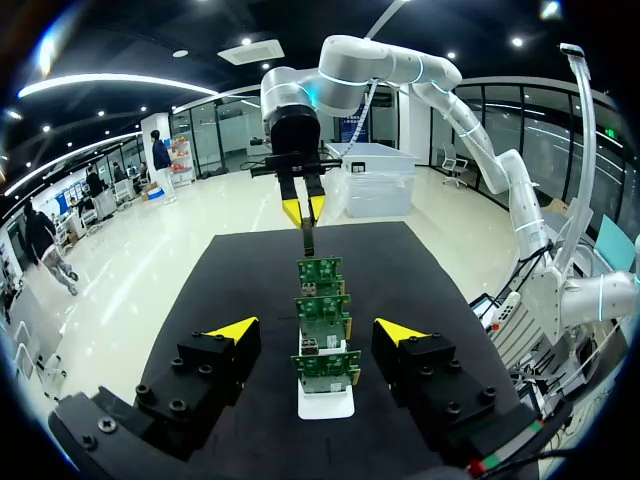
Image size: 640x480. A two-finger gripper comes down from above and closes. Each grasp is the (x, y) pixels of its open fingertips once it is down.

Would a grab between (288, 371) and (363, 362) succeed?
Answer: Yes

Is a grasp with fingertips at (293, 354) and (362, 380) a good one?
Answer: No

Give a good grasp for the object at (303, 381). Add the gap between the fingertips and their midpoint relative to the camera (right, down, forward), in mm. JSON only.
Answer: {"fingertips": [[288, 369], [364, 364]], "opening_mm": 78, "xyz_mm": [5, 128, 190]}

